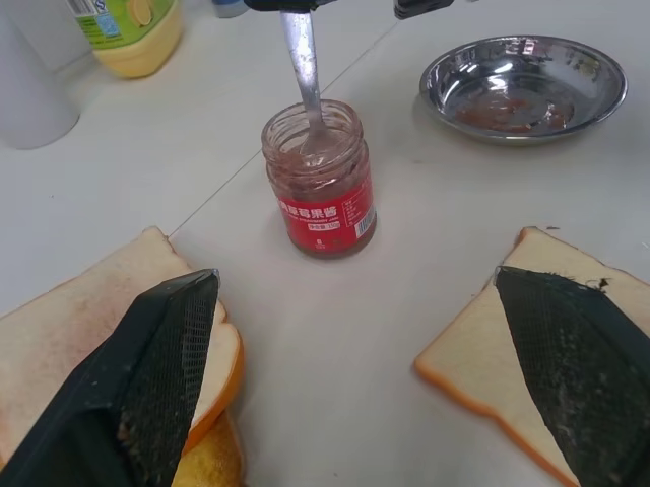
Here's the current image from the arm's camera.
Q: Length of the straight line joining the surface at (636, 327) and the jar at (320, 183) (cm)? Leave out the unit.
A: 15.3
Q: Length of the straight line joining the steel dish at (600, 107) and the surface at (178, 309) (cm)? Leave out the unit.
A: 31.7
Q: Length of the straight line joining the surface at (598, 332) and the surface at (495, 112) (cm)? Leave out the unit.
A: 29.2
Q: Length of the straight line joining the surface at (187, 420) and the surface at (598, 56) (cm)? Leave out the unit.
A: 36.5
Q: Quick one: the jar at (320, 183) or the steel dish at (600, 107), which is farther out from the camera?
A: steel dish
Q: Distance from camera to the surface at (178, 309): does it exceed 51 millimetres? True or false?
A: True
